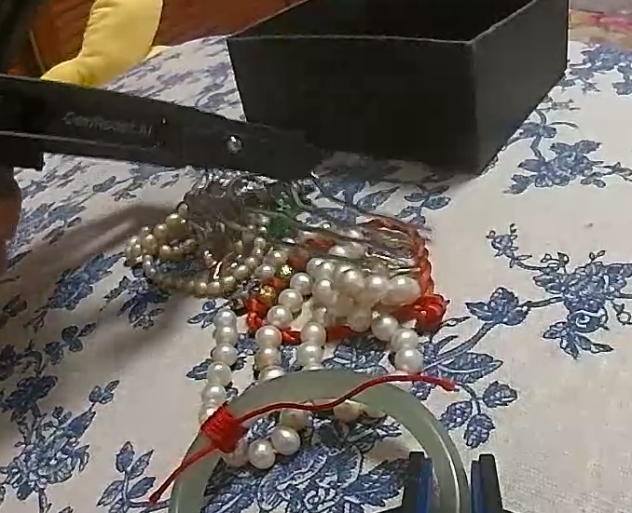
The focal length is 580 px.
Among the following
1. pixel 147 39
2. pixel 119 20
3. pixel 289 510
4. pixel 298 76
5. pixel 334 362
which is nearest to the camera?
pixel 289 510

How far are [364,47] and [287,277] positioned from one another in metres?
0.097

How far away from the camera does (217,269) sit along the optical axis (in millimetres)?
208

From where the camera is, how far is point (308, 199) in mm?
234

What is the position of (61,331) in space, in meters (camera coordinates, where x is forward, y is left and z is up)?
(0.210, 0.102, -0.026)

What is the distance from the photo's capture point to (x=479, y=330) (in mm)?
159

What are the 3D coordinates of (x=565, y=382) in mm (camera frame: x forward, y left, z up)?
(137, -65, -33)

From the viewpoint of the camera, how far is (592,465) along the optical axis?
0.384 feet

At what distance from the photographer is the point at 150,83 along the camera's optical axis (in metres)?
0.442

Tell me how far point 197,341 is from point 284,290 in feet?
0.110

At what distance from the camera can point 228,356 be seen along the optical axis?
17.2 cm

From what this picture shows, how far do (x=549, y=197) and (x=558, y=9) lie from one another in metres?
0.119

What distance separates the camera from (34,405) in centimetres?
18.2

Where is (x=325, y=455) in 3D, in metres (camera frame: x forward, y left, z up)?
(0.139, -0.001, -0.050)

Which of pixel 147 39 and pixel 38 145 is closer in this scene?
pixel 38 145

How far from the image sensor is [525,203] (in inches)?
7.99

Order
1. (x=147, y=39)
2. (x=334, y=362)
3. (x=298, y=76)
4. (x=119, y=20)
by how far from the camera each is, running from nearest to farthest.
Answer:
(x=334, y=362), (x=298, y=76), (x=119, y=20), (x=147, y=39)

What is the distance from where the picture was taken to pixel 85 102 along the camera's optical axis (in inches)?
5.48

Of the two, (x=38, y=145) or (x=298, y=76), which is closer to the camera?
(x=38, y=145)

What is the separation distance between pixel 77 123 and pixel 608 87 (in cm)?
26.1

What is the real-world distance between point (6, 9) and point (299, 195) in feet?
0.443

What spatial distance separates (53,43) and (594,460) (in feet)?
3.340

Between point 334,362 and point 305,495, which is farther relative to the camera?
point 334,362
